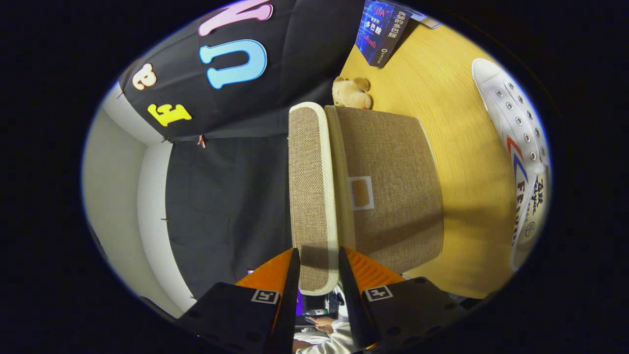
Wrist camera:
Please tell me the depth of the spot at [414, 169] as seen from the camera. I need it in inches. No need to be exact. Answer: 8in.
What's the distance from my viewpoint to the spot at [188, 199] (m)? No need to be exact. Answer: 0.99m.
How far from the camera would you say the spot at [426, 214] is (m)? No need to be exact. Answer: 0.19m.
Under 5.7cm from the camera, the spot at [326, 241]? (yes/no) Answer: No.
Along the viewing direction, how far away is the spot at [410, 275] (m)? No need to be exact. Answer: 0.27m.
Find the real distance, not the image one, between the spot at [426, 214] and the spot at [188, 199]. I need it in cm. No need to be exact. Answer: 145cm.
